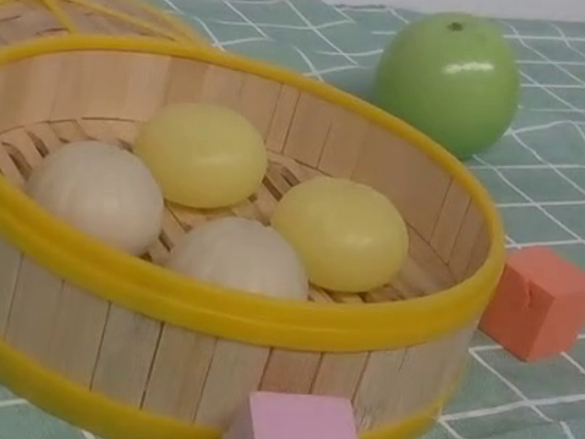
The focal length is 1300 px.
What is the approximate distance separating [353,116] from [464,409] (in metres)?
0.154

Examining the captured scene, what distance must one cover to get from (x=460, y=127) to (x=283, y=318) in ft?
1.103

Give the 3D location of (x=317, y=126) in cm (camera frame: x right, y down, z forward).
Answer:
(1.1, -4.2, 60.3)

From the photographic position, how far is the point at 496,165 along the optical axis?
0.762 m

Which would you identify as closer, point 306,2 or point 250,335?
point 250,335

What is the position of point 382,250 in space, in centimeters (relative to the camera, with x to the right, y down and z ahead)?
(3.4, 1.2, 50.4)

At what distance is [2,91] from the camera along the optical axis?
53.2 centimetres

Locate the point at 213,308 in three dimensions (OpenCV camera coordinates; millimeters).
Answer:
(-25, 28, 407)

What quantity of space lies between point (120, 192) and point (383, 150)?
0.521 ft

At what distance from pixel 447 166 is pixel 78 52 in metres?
0.165

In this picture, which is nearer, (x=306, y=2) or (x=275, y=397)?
(x=275, y=397)

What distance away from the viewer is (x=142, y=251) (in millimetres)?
477

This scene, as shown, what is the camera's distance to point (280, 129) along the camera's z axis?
1.995 feet

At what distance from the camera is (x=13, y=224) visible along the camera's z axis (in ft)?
1.389

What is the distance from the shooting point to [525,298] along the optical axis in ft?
1.839

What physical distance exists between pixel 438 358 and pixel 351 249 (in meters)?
0.061

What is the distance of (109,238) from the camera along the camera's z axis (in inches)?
18.09

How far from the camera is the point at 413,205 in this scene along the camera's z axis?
572 millimetres

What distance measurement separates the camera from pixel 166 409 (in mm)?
425

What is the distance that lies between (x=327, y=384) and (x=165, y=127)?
0.167 meters
